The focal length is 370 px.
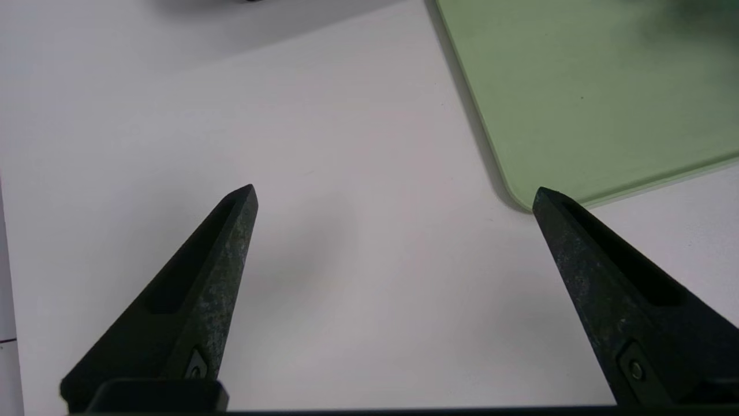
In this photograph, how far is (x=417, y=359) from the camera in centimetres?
28.1

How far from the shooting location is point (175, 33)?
357 millimetres

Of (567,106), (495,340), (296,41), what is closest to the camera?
(495,340)

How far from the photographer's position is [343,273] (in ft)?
0.98

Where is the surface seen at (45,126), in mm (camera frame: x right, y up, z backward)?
(-307, 79, -349)

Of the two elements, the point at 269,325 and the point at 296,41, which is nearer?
the point at 269,325

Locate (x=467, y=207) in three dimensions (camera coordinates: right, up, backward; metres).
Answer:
(0.079, 0.003, -0.300)

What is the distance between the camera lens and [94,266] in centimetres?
31.8

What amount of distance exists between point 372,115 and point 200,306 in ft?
0.88

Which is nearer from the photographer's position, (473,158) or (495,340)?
(495,340)

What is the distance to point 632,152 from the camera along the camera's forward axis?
0.963 ft

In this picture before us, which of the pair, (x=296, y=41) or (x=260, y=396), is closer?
(x=260, y=396)

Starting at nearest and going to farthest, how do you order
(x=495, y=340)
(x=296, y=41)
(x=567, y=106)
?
(x=495, y=340)
(x=567, y=106)
(x=296, y=41)

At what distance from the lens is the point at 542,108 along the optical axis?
0.31 metres

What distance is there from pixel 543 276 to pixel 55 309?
0.40 meters

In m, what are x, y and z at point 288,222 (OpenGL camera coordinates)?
(-0.067, -0.010, -0.310)

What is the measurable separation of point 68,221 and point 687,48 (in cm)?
55.2

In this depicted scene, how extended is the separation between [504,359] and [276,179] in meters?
0.23

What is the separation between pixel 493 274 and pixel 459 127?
0.12 meters

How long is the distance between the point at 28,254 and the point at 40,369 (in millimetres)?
99

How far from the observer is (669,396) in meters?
0.07

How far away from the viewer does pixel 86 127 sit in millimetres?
345

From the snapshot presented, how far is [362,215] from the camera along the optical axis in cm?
30.6
